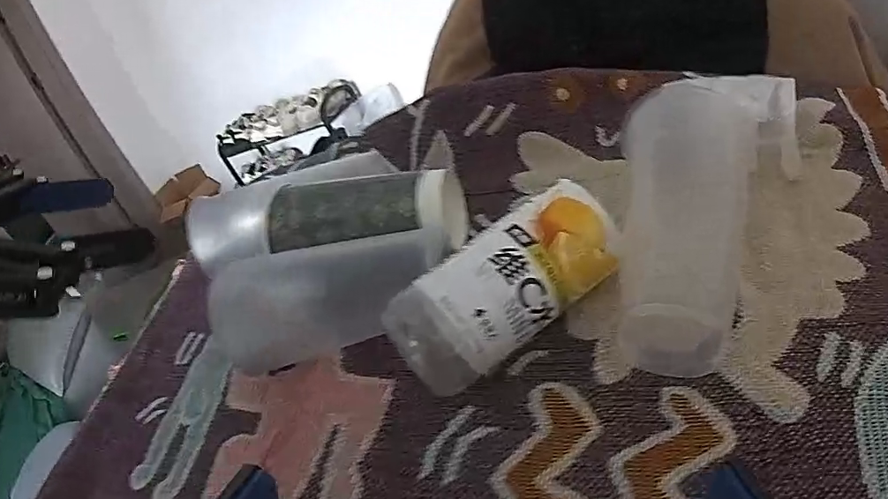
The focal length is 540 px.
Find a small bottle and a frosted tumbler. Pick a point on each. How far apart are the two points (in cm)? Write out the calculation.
Small bottle: pixel (526, 268), depth: about 27.0 cm
Frosted tumbler: pixel (688, 141), depth: about 27.6 cm
Difference across the image: about 11.7 cm
Depth difference = 27.6 - 27.0 = 0.6 cm
Straight-line distance = sqrt(difference across the image^2 + depth difference^2) = sqrt(11.7^2 + 0.6^2) = 11.7 cm
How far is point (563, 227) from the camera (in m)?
0.28
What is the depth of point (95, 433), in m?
0.38
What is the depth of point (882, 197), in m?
0.28
